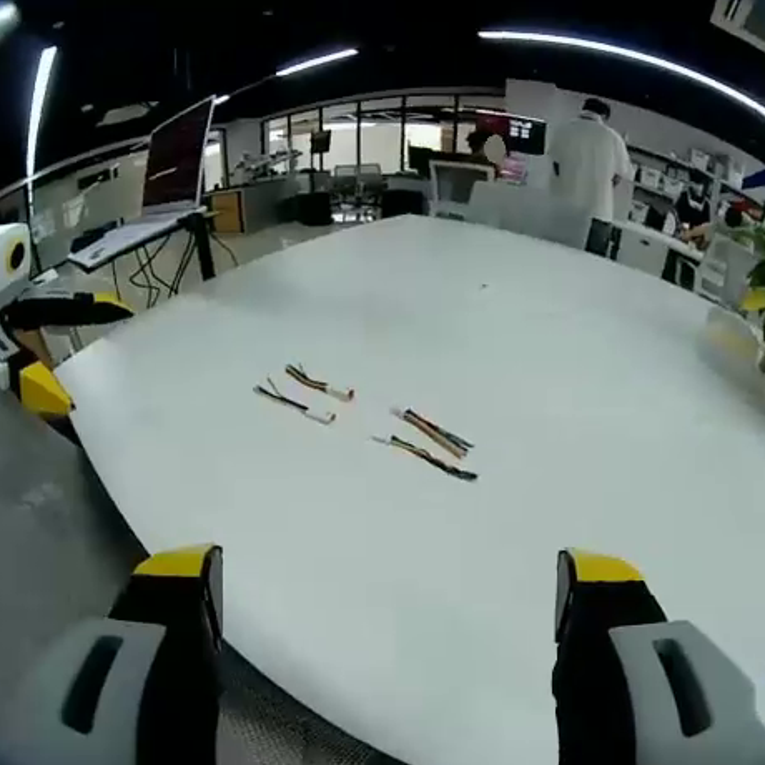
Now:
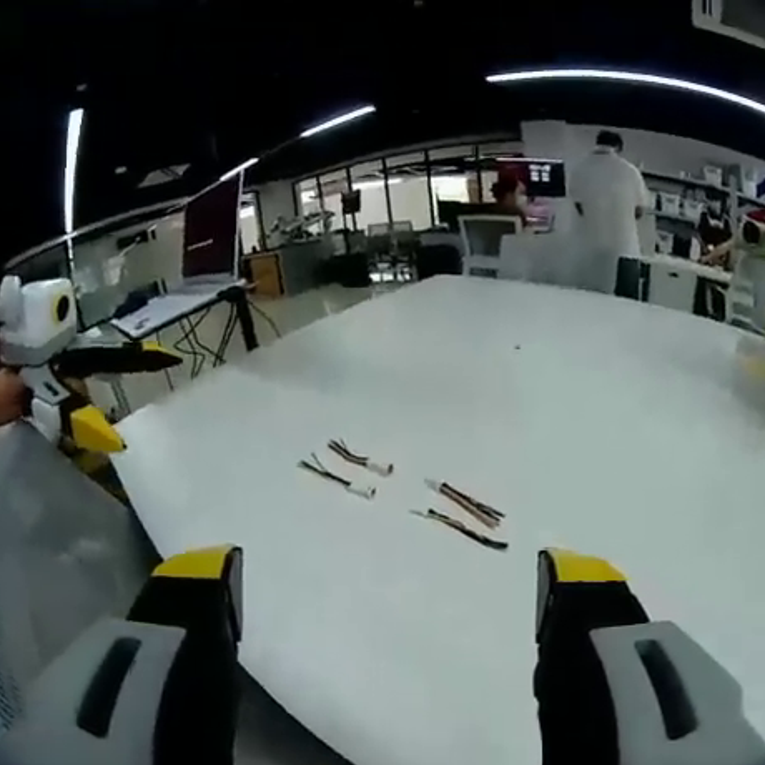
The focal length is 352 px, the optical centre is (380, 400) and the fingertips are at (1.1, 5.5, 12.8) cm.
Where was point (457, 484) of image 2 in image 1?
[422, 412]
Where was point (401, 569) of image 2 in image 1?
[363, 498]
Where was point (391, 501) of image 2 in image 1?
[352, 427]
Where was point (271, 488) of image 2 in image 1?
[225, 414]
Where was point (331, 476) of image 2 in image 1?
[288, 401]
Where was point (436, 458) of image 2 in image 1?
[403, 385]
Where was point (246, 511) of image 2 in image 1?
[199, 439]
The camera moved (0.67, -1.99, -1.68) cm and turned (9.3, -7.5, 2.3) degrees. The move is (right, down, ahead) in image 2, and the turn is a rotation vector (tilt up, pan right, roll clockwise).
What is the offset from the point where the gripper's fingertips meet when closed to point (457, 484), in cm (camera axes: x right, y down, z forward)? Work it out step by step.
Match in image 1: (422, 412)
Lens distortion: too large to triangulate
Estimated depth ≈ 32.7 cm
Right of the camera ≈ 7.4 cm
Down from the camera ≈ 8.1 cm
From the fingertips = (right, down, depth) − fingertips = (7.4, 8.1, 32.7) − (1.1, 5.5, 12.8) = (6.3, 2.6, 19.9) cm
Between the fingers? no
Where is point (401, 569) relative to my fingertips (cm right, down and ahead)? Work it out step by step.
Match in image 1: (363, 498)
Lens distortion: too large to triangulate
Estimated depth ≈ 25.0 cm
Right of the camera ≈ 1.6 cm
Down from the camera ≈ 13.1 cm
From the fingertips = (right, down, depth) − fingertips = (1.6, 13.1, 25.0) − (1.1, 5.5, 12.8) = (0.5, 7.6, 12.2) cm
Between the fingers? no
